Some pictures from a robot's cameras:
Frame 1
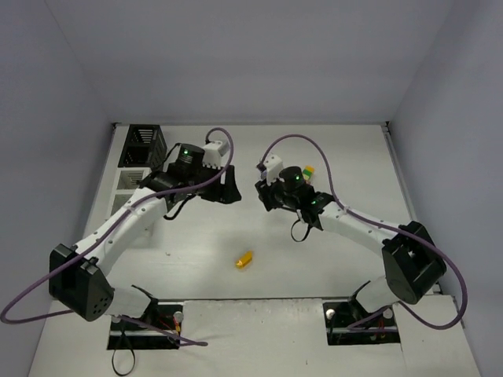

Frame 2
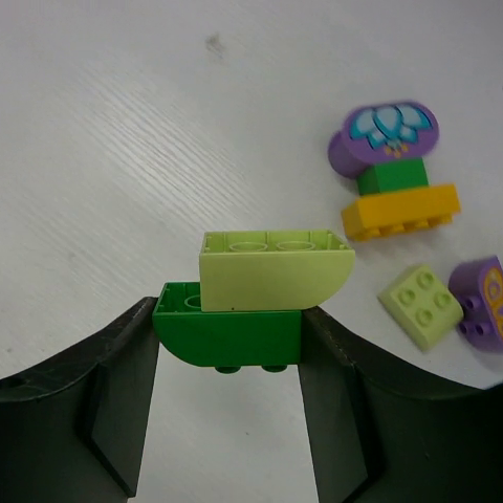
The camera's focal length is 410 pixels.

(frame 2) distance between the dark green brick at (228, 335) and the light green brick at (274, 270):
2.6 cm
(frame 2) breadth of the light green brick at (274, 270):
4.7 cm
